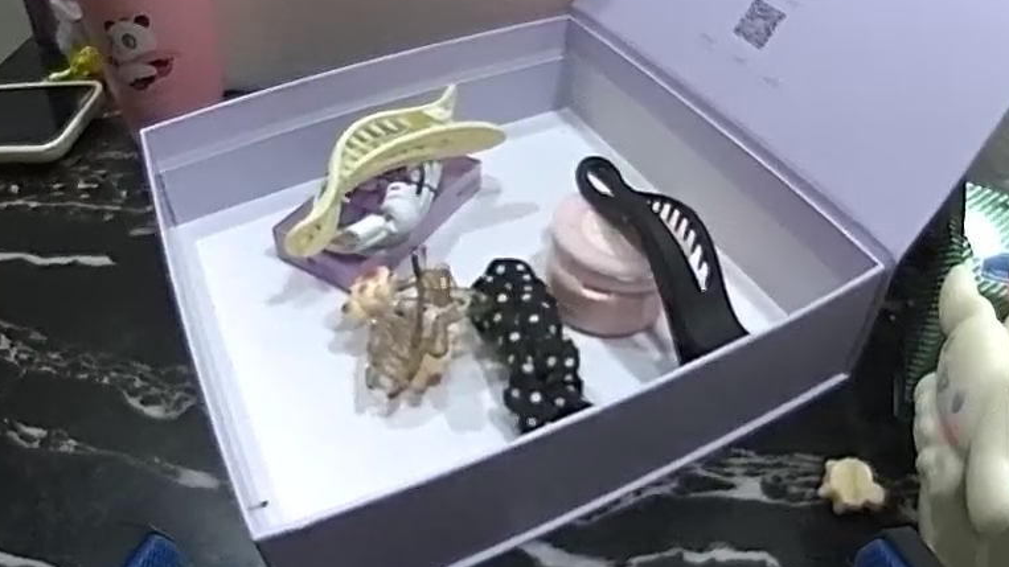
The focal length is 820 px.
In the camera image, is it false that the phone isn't on the amber clip's right? No
For someone opposite the camera, to bring the phone closer to the amber clip, should I say move it to your right or left? Left
With focus locked on the black dotted scrunchie, does the phone sit in front of the focus or behind the focus? Behind the focus
